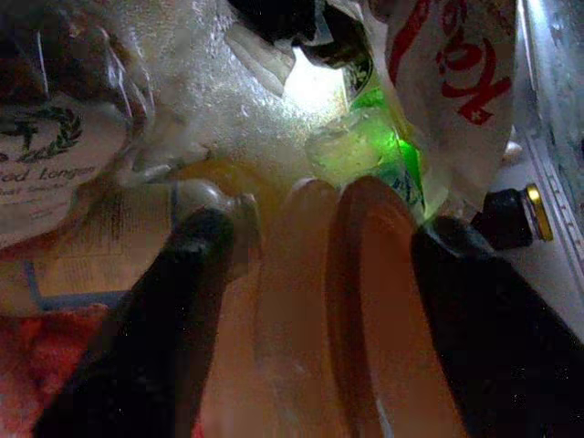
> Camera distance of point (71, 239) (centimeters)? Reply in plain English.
The estimated depth of point (71, 239) from the camera is 18.5 centimeters.
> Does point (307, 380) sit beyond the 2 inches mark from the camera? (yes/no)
Yes
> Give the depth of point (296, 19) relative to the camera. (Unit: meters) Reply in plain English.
The z-distance from the camera to point (296, 19) is 0.180 meters.
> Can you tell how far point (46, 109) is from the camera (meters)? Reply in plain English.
Point (46, 109) is at a depth of 0.108 meters.
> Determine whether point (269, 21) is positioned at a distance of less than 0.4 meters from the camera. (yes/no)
Yes
